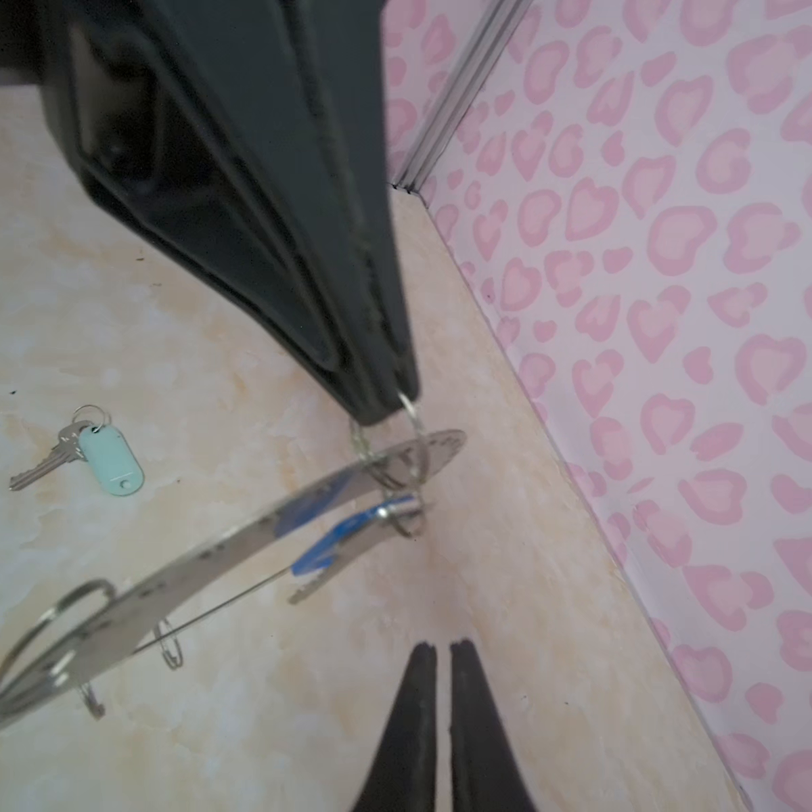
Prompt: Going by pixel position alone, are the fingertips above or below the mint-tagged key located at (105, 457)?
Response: below

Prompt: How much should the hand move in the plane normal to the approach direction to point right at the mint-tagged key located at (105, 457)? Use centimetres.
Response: 21.3 centimetres to the left; 6.5 centimetres down

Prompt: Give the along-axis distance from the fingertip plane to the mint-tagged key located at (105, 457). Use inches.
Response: 7.0 inches

